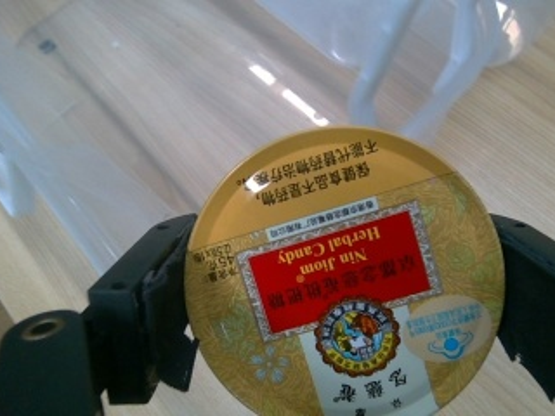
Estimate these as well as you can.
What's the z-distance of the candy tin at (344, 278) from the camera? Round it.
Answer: Maybe 8 centimeters.
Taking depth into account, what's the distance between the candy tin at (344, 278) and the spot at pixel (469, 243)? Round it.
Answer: About 3 centimeters apart.
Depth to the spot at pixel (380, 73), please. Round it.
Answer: The spot at pixel (380, 73) sits about 26 centimeters away.
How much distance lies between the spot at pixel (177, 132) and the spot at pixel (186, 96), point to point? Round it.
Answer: approx 3 centimeters
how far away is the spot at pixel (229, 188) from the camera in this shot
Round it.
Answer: The camera is 8 centimeters from the spot at pixel (229, 188).
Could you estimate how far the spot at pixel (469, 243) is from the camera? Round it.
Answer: Roughly 7 centimeters.
